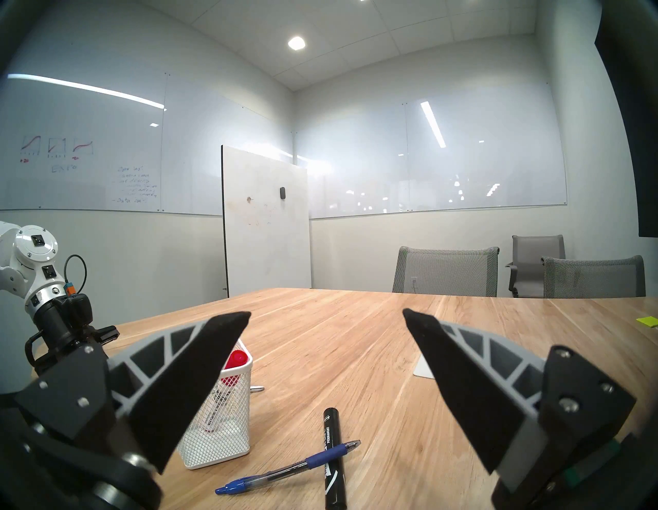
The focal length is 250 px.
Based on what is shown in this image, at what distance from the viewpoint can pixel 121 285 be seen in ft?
5.313

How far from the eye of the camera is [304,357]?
46.4 centimetres

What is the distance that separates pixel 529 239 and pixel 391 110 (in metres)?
1.936

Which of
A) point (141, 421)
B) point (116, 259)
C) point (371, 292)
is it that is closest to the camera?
point (141, 421)

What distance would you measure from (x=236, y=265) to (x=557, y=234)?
113.74 inches

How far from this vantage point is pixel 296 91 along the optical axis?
3.321 meters

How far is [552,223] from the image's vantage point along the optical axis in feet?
6.370

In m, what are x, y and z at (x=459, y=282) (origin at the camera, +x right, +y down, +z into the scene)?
(0.561, 0.145, 1.009)

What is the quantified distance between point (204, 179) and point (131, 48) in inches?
49.55

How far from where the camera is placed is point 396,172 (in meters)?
2.684

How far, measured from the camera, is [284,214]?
2722 millimetres

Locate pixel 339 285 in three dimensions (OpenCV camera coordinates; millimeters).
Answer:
(173, 468, 3115)

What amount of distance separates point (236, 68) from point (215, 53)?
0.927 feet

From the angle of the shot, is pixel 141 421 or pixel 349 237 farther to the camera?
pixel 349 237

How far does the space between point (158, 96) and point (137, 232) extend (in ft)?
3.725

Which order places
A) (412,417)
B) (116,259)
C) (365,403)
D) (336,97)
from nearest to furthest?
(412,417)
(365,403)
(116,259)
(336,97)

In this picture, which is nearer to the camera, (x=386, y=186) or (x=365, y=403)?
(x=365, y=403)

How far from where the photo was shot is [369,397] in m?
0.335

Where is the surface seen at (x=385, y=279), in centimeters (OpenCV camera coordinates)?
(67.7, 34.8, 280.3)

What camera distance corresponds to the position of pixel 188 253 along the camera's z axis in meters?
2.074

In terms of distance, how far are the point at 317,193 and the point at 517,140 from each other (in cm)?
223.7

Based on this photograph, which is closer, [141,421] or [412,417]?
[141,421]

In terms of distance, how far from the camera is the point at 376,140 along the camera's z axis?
2.784 m
